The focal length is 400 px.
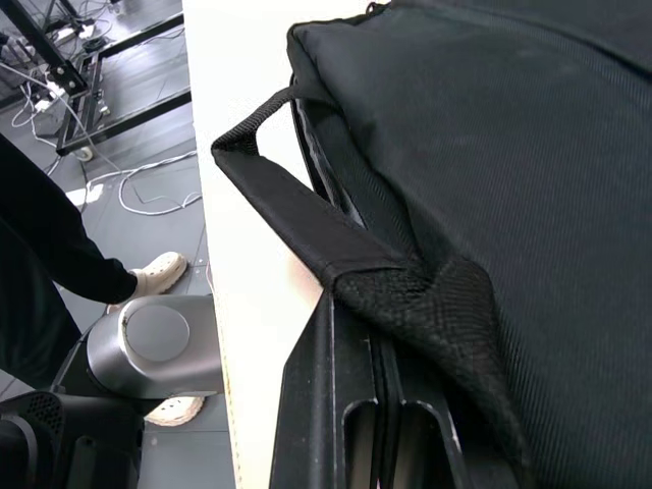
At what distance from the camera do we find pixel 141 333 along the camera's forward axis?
1.081 feet

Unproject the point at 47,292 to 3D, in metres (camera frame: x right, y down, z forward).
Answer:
(-0.546, 0.093, 0.780)

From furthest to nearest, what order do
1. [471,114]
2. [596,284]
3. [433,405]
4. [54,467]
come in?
[54,467], [471,114], [596,284], [433,405]

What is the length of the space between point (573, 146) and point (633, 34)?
6.2 cm

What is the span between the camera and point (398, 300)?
0.07m

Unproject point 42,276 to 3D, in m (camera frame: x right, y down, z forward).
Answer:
(-0.557, 0.061, 0.780)

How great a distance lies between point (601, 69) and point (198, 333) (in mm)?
337

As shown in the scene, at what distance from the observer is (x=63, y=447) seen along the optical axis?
0.24m

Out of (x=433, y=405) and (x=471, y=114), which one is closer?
(x=433, y=405)

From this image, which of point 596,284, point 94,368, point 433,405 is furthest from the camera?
point 94,368

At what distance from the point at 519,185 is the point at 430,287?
0.194 ft

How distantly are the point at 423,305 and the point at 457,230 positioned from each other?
4.4 cm

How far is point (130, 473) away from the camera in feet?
0.90

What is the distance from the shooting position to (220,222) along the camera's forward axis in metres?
0.25

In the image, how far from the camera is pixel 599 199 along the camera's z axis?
0.346 ft

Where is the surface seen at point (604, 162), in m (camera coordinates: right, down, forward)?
(0.080, -0.024, 0.112)

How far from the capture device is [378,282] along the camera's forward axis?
0.07 m

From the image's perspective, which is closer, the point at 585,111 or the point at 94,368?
the point at 585,111

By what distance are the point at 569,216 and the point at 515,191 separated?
1.5 cm

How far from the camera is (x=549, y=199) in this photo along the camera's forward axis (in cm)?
10.7

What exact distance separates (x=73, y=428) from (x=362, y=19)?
0.30 meters

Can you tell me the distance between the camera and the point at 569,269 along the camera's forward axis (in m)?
0.10
